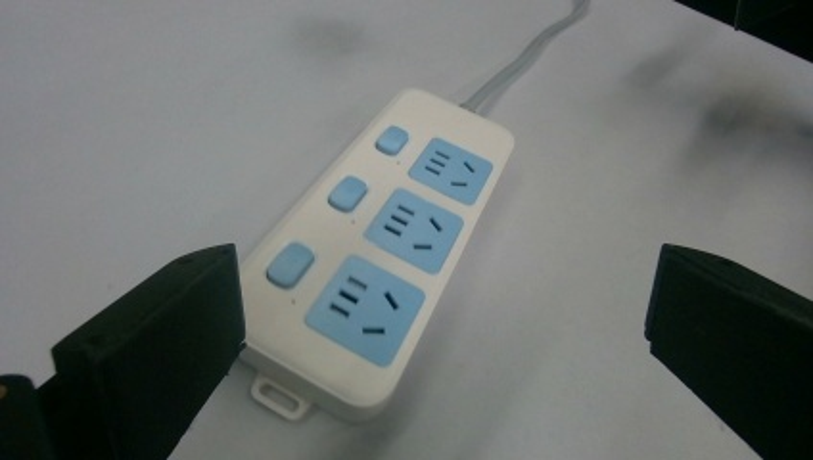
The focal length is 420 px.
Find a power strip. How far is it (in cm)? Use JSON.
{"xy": [378, 259], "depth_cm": 16.8}
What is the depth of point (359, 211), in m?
0.180
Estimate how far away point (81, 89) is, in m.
0.230
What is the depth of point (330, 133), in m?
0.245
